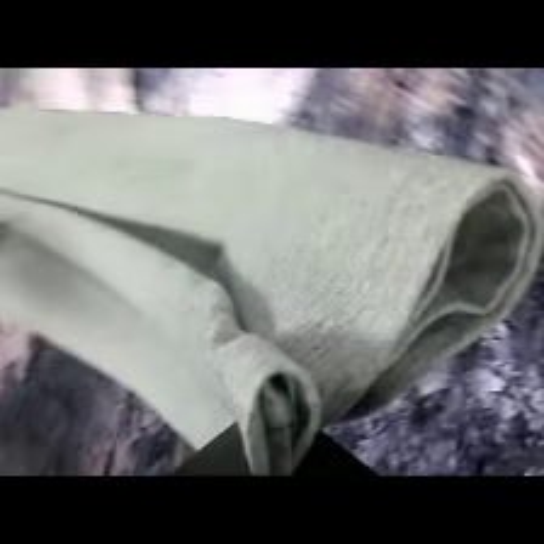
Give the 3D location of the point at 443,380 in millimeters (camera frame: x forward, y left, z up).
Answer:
(271, -101, -38)

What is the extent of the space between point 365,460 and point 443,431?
0.045 m

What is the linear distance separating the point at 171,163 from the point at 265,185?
0.046 meters

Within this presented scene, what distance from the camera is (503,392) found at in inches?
10.06

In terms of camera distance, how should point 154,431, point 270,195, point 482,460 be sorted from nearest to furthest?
1. point 270,195
2. point 482,460
3. point 154,431

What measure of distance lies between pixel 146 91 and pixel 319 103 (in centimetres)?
13.4

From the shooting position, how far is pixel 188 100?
0.358m

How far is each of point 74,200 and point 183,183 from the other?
54mm

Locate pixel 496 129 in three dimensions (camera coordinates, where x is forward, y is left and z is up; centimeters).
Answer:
(25.3, -11.8, 7.8)

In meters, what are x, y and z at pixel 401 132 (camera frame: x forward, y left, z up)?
(0.279, -0.083, 0.085)

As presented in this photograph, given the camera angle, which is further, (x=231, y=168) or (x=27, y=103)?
(x=27, y=103)

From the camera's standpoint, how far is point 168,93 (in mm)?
367

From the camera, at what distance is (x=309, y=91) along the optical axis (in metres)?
0.307

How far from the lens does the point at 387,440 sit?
0.289m

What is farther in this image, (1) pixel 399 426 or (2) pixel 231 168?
(1) pixel 399 426

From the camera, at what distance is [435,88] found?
268 mm

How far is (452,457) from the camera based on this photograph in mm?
270

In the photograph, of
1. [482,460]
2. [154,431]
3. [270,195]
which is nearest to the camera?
[270,195]

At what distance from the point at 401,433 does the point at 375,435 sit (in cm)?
1.4

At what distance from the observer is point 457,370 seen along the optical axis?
10.50 inches

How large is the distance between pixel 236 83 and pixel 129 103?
3.62 inches

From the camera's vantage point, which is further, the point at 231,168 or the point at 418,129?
the point at 418,129

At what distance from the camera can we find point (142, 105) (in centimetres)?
38.2
